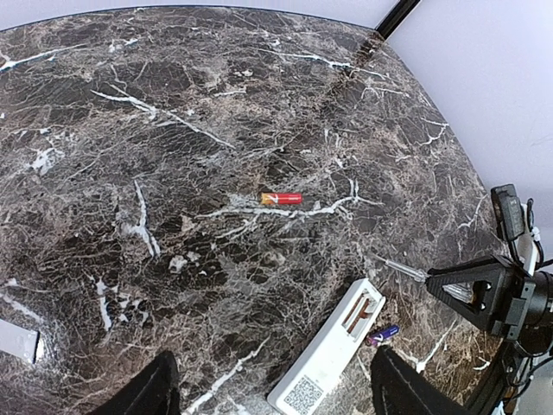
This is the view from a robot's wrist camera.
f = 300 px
- the slim red battery seen at (282, 198) depth: 11 inches
- measured depth of the point at (80, 272): 8 inches
- camera distance the point at (477, 213) minus the point at (432, 311): 5 inches
- the point at (89, 259) depth (from camera): 8 inches
- the point at (104, 381) range from camera: 7 inches
- nearer of the point at (144, 30) and the point at (180, 264): the point at (180, 264)
